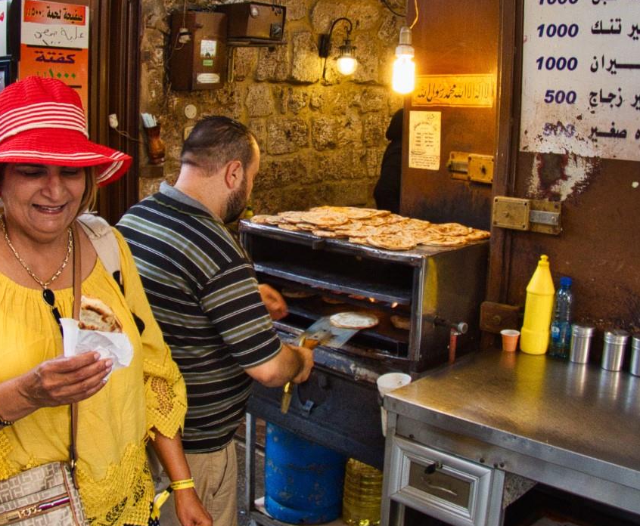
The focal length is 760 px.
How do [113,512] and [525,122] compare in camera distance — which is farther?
[525,122]

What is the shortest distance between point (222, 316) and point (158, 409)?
1.45 ft

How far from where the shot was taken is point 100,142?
5.48 meters

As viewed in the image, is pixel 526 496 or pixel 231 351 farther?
pixel 526 496

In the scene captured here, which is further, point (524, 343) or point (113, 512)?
point (524, 343)

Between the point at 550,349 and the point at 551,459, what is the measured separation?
95 centimetres

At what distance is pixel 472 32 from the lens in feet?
11.7

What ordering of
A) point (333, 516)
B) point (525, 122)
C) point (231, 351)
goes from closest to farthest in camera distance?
point (231, 351)
point (525, 122)
point (333, 516)

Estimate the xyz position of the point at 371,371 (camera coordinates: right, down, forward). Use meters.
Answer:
(0.22, 0.47, 3.37)

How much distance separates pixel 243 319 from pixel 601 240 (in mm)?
1524

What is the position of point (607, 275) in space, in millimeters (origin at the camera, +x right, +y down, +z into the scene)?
(1185, 45, 3156)

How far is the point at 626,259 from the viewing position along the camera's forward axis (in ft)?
10.1

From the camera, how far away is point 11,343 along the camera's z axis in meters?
1.96

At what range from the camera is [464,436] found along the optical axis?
8.83 feet

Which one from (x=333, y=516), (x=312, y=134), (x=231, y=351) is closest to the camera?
(x=231, y=351)

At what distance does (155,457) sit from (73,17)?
3749mm

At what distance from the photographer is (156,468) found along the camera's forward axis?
2927 millimetres

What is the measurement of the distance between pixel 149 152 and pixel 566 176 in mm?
3314

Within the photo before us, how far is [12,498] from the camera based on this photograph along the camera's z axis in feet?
6.43

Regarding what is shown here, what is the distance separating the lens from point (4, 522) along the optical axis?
1951mm

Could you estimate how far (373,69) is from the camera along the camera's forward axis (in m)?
6.85

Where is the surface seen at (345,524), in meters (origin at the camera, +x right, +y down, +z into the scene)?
(0.13, 1.36, 4.12)

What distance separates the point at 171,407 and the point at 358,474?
71.6 inches
